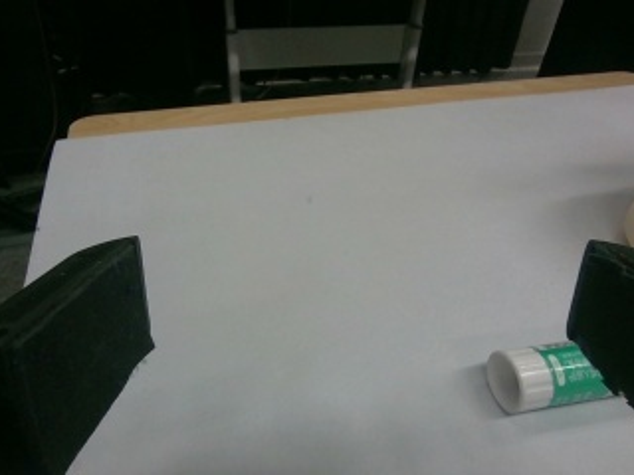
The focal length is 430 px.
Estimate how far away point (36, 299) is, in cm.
6.4
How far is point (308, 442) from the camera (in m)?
0.17
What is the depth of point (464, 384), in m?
0.20
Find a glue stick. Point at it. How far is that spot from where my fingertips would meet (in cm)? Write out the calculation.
Where the fingertips would meet: pixel (353, 266), depth ≈ 11.4 cm
Glue stick: pixel (543, 377), depth ≈ 17.3 cm
Forward = object depth − fingertip depth = 17.3 − 11.4 = 5.9 cm
Right of the fingertips ≈ 8.2 cm
Down from the fingertips ≈ 4.9 cm
Straight-line distance = √(forward² + right² + down²) = √(5.9² + 8.2² + 4.9²) = 11.2 cm
